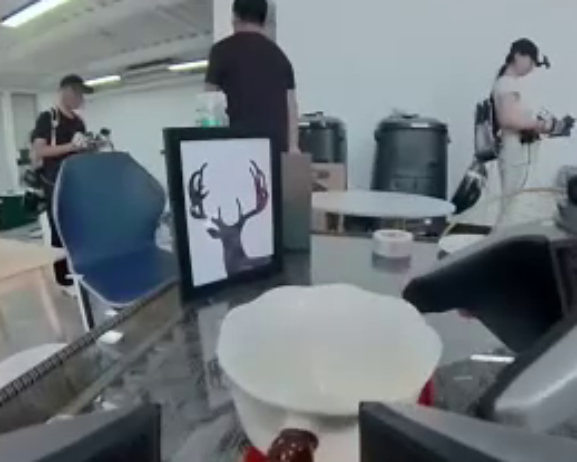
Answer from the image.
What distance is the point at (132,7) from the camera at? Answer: 301.6cm.
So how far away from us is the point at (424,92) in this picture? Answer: 275.8cm.
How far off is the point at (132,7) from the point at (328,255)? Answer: 386.7cm.
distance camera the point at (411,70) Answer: 274.5cm.
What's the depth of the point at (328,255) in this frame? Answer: 55.7cm.
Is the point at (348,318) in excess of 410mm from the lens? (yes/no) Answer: No.
